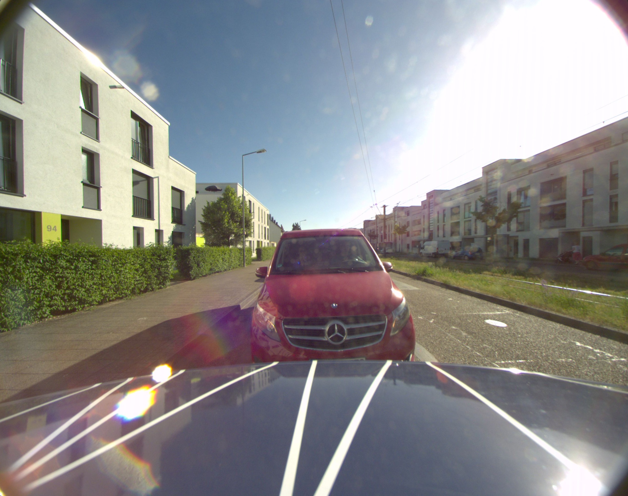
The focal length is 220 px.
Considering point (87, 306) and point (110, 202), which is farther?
point (110, 202)

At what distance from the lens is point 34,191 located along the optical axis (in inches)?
276

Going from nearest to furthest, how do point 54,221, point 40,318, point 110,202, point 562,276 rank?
1. point 40,318
2. point 54,221
3. point 110,202
4. point 562,276

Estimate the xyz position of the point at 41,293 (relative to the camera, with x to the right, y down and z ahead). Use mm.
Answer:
(-5202, 824, 4190)

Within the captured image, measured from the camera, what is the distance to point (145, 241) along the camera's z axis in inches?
459

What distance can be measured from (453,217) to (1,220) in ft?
158

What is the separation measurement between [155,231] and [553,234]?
35837 mm

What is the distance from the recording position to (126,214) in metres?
10.5

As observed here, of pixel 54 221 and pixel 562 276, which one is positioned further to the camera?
pixel 562 276

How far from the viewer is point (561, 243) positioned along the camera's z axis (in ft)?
64.4

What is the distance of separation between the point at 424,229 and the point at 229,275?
4784 centimetres

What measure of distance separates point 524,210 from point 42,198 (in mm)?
39021

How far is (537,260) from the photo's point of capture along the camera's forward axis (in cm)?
2194

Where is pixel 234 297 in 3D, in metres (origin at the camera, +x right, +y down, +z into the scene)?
(-2.67, 1.54, 7.28)

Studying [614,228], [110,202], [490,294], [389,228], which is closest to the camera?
[490,294]

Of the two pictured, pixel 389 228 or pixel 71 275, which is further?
pixel 389 228

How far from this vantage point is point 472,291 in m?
6.77

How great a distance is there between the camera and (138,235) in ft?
37.4

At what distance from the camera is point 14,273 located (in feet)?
12.5

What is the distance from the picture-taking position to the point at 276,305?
2.47m

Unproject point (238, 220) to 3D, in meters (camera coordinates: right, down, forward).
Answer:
(-6.06, -2.32, 17.43)

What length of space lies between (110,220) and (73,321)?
6.84 meters

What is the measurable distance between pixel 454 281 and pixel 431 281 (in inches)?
34.4
